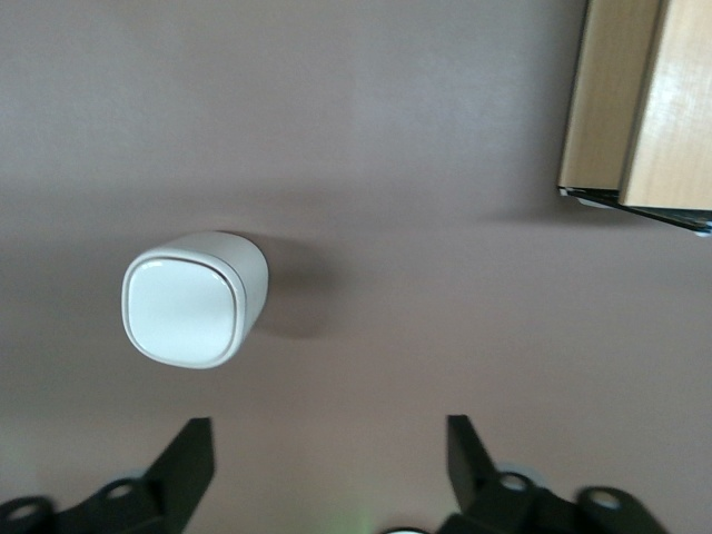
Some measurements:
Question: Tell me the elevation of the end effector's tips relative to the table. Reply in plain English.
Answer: The tips are 40.7 cm up.

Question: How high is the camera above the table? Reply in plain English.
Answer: The camera is at 54.1 cm.

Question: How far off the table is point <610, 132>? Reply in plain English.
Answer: Its height is 4.8 cm.

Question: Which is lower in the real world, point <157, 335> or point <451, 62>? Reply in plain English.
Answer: Point <451, 62> is lower.

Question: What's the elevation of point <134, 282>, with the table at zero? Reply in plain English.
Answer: It's 13.7 cm up.

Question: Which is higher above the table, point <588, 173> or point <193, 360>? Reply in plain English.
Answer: It's point <193, 360>.

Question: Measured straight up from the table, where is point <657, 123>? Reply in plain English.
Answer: It's 15.9 cm up.

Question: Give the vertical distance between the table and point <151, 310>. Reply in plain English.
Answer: Its height is 13.8 cm.

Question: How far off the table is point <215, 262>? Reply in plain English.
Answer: It's 12.7 cm up.

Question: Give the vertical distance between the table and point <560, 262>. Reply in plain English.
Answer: It's 0.0 cm up.

